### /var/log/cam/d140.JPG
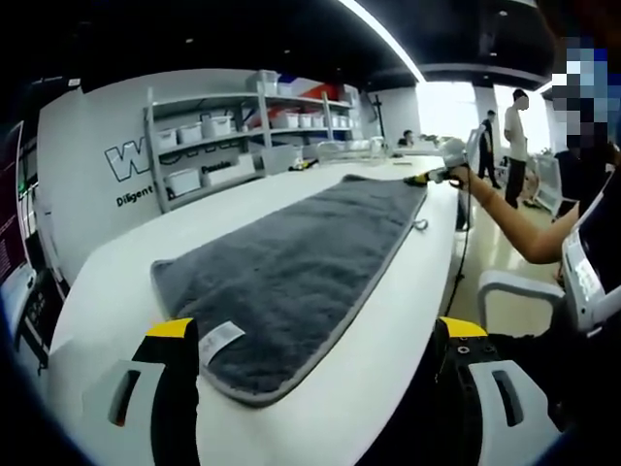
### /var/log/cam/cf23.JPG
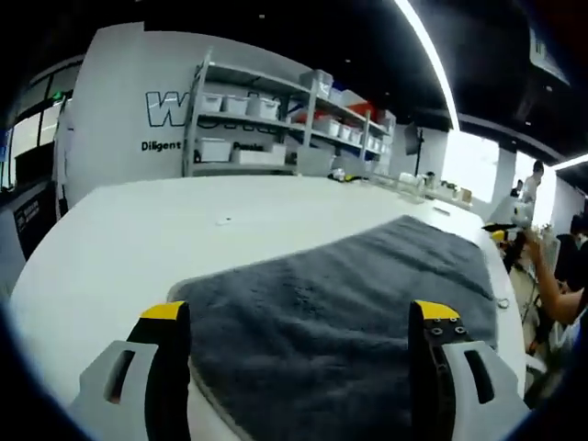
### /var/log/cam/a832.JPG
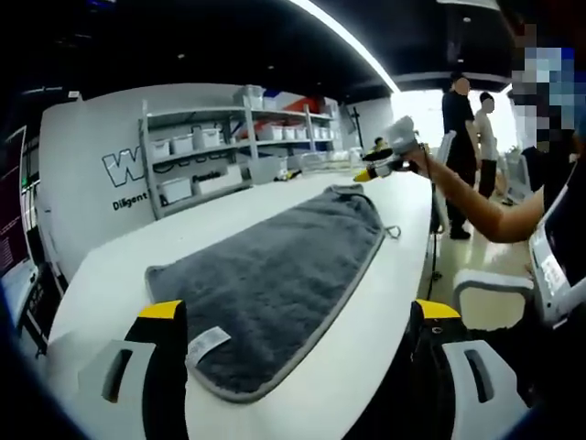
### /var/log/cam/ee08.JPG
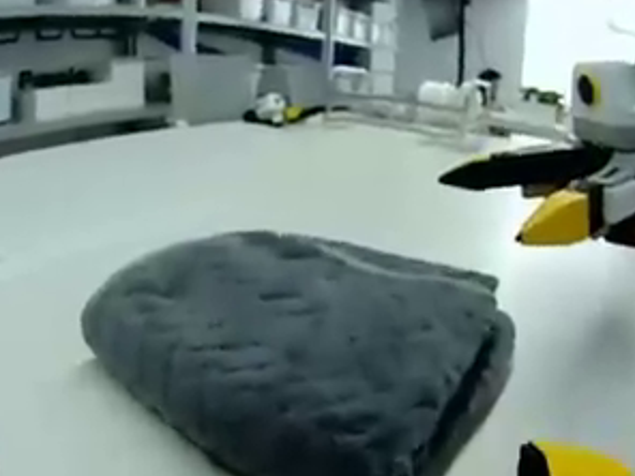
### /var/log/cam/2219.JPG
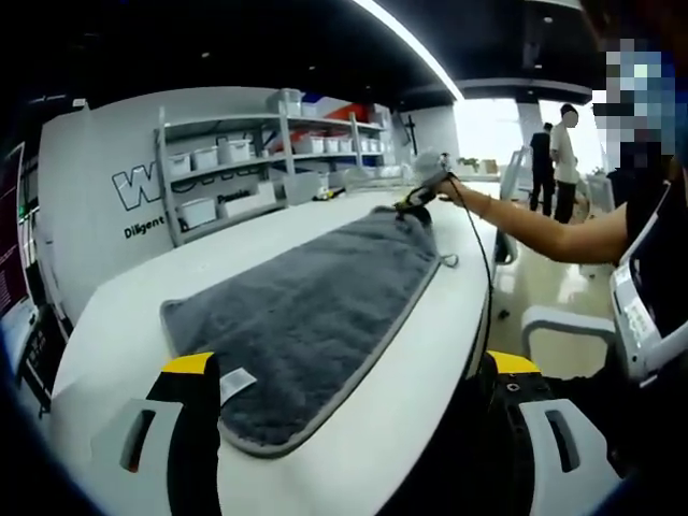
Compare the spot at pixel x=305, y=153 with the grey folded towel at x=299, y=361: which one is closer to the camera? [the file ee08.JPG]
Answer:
the grey folded towel at x=299, y=361
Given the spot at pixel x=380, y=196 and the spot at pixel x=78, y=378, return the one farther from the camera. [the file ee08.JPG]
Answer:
the spot at pixel x=380, y=196
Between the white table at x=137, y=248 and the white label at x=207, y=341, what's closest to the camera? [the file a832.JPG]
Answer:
the white label
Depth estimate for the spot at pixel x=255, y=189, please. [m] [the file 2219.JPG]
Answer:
2.615 meters
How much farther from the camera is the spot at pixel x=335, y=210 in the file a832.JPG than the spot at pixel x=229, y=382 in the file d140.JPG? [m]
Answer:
0.404 meters
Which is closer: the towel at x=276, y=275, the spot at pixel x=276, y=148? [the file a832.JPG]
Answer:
the towel at x=276, y=275
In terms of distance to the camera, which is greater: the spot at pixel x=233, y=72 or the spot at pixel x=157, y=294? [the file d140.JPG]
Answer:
the spot at pixel x=233, y=72
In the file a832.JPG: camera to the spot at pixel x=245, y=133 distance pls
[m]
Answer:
3.116 meters
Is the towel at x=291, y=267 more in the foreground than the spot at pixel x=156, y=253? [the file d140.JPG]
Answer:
yes
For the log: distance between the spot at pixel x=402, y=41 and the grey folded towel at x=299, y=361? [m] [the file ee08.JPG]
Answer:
5.917 meters
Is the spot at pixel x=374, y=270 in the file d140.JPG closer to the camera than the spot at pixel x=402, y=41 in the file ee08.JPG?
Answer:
yes
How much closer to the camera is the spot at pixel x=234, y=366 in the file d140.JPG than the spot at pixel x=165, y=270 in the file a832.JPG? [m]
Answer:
0.180 meters
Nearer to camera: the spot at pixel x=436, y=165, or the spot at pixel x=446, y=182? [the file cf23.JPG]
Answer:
the spot at pixel x=446, y=182
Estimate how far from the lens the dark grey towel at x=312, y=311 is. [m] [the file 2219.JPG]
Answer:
0.273 meters
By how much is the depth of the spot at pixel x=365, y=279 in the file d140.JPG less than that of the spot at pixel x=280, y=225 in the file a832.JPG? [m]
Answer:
0.255 meters
